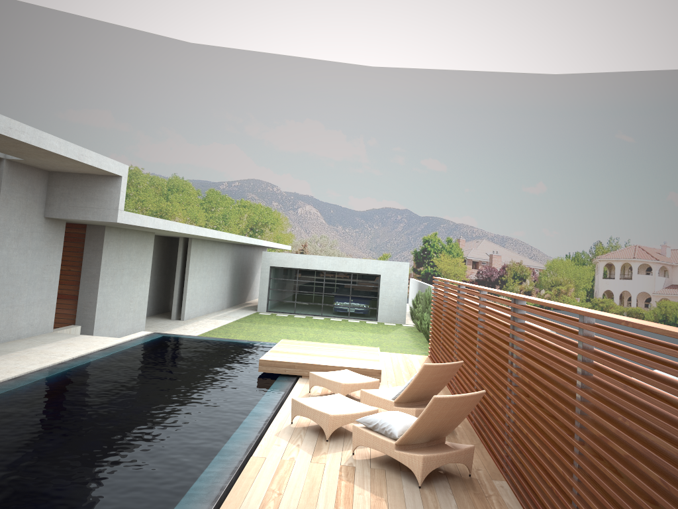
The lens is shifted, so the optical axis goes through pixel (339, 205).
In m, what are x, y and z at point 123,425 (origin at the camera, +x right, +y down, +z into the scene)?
(-2.33, 2.38, 6.32)

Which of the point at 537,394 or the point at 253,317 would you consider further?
the point at 253,317

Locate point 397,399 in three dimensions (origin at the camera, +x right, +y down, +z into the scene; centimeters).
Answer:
(71, 236, 710)

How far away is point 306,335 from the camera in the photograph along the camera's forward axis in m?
19.8

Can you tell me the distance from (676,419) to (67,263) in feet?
47.3

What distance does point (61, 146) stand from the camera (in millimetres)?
9304

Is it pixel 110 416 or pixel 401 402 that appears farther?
pixel 401 402

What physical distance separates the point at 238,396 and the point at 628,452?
584 cm

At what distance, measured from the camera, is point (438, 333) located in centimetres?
1134

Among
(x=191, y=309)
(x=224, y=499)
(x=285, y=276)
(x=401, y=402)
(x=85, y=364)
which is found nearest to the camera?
(x=224, y=499)

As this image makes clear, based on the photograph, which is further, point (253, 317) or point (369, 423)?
point (253, 317)

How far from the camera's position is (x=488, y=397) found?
657 cm

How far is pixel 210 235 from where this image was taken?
1820 cm

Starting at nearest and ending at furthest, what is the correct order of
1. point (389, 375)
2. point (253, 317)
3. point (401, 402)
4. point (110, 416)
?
point (110, 416) → point (401, 402) → point (389, 375) → point (253, 317)

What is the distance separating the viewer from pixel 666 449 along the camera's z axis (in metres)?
2.70

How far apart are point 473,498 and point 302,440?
6.50ft

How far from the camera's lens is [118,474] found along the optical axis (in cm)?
499

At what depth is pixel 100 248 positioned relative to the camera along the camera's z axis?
46.8ft

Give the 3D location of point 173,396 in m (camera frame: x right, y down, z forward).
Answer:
(-2.18, 2.53, 7.73)

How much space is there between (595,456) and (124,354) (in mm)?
8819

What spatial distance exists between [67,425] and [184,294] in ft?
49.9

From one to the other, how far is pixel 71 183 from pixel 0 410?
599 cm

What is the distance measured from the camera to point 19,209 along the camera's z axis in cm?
1079
